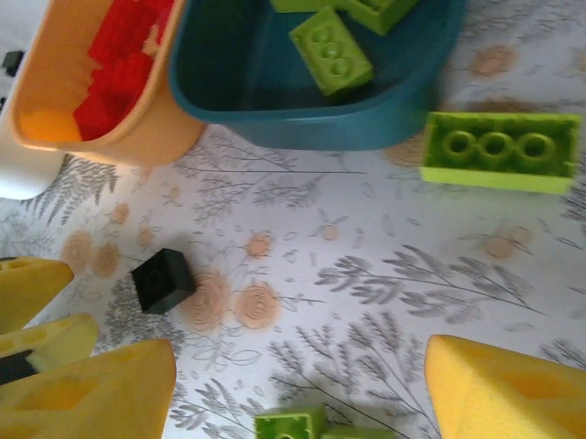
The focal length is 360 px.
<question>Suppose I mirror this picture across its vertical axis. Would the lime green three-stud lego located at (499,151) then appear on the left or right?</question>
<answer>left</answer>
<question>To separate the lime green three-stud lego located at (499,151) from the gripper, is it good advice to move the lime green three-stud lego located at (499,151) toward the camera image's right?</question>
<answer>yes</answer>
